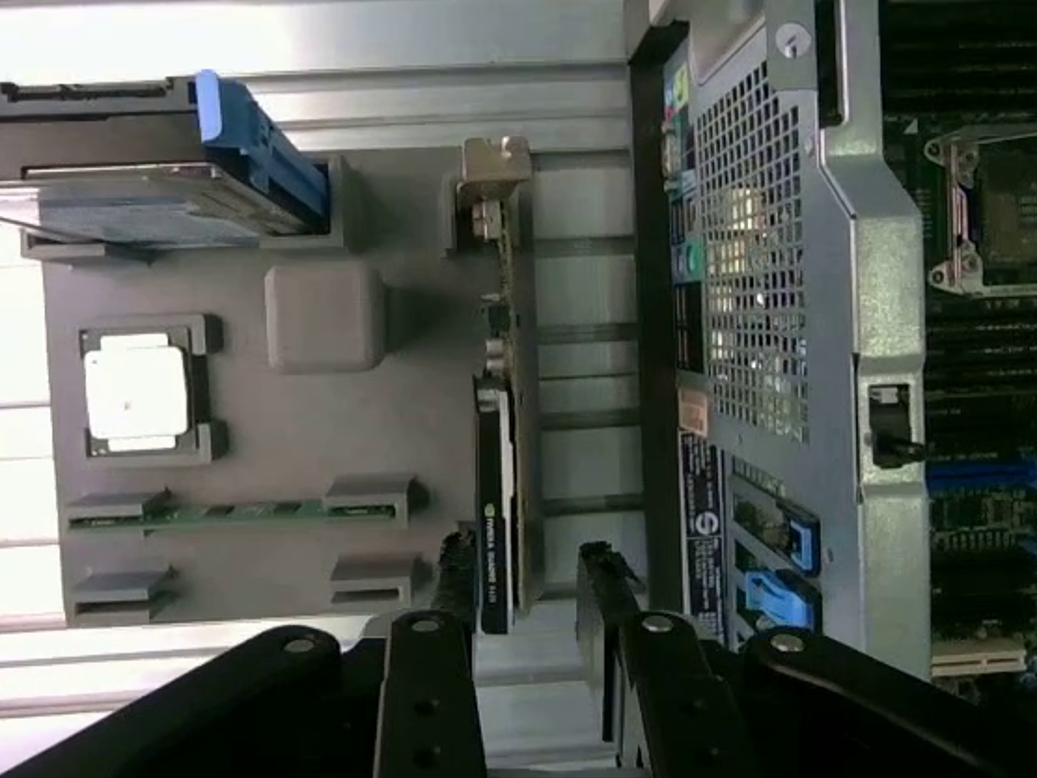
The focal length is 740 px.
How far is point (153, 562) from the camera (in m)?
0.328
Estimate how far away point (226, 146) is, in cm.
18.3
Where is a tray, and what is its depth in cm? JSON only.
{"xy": [323, 318], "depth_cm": 18.8}
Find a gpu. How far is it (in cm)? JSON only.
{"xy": [504, 431], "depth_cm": 25.5}
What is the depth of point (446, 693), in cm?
8.6
